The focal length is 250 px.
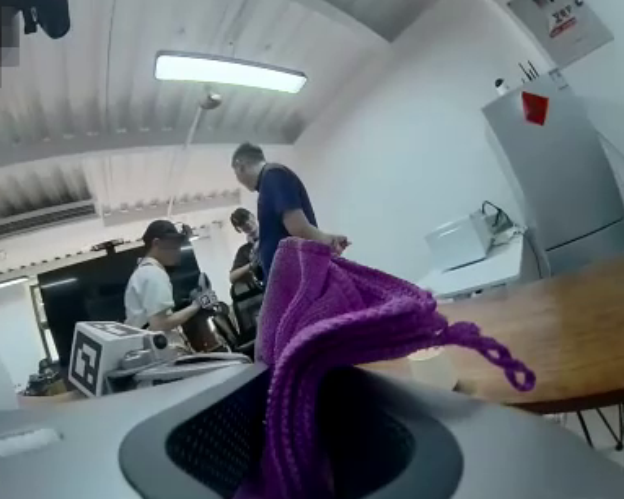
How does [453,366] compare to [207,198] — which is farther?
[207,198]

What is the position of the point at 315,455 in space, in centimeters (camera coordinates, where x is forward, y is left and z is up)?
(7.9, -0.2, -8.0)

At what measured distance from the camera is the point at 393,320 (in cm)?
7.8

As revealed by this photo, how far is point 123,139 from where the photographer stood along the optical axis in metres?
1.903

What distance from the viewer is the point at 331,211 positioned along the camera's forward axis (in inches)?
118.65

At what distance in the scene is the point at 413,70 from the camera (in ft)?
6.313

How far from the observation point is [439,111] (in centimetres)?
187.6

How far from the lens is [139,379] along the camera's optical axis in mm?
175

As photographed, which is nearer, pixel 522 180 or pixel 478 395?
pixel 478 395

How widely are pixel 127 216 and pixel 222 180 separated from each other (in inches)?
63.34

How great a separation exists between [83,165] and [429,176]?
358.1 cm

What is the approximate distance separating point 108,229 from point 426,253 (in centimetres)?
424.8

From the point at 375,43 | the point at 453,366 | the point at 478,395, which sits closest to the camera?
the point at 478,395

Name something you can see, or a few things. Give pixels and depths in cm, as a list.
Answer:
- cloth [334,325]: 7.9 cm

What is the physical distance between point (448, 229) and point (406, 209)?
1.022m

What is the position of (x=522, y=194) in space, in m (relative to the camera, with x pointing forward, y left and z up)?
(1.223, -1.278, 0.325)

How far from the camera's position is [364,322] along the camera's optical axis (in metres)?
0.078

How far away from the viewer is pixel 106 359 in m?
0.168
